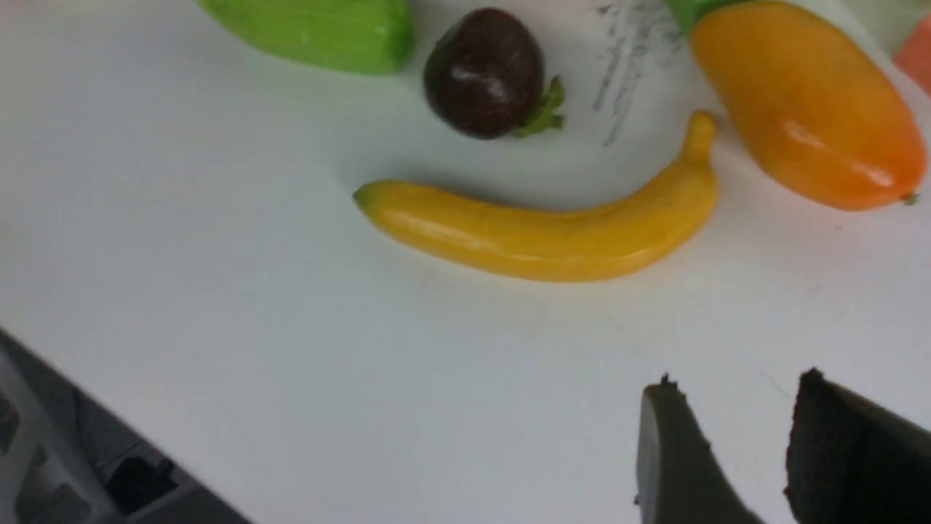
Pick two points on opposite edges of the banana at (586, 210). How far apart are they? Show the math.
Physical span ≈ 15.0 cm
Opposite edges: (415, 247), (717, 182)
Span in the image = √((717 - 415)² + (247 - 182)²) = 309 px
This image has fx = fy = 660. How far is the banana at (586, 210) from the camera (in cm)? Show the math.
Depth = focal length · physical span / span in the image = 660 · 15.0 / 309 = 32.0 cm
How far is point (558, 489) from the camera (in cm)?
31.1
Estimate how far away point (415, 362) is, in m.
0.338
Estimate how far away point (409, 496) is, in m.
0.320
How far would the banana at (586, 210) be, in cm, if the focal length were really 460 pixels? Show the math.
Depth = focal length · physical span / span in the image = 460 · 15.0 / 309 = 22.3 cm
